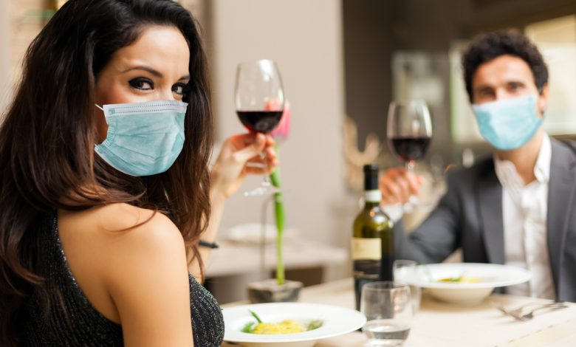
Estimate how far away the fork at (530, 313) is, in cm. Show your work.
Endpoints: (500, 311), (568, 305)
Actual span ≈ 12.0 cm
Span in the image = √((568 − 500)² + (311 − 305)²) = 68 px
Focal length ≈ 1120 px
Depth = focal length × actual span / span in the image = 1120 × 12.0 / 68 = 197.6 cm
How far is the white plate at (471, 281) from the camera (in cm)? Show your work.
Endpoints: (410, 279), (530, 278)
Actual span ≈ 22.6 cm
Span in the image = √((530 − 410)² + (279 − 278)²) = 120 px
Depth = focal length × actual span / span in the image = 1120 × 22.6 / 120 = 210.9 cm
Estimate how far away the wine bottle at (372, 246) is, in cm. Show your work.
Endpoints: (374, 164), (359, 310)
Actual span ≈ 26.1 cm
Span in the image = √((374 − 359)² + (310 − 164)²) = 147 px
Depth = focal length × actual span / span in the image = 1120 × 26.1 / 147 = 198.9 cm
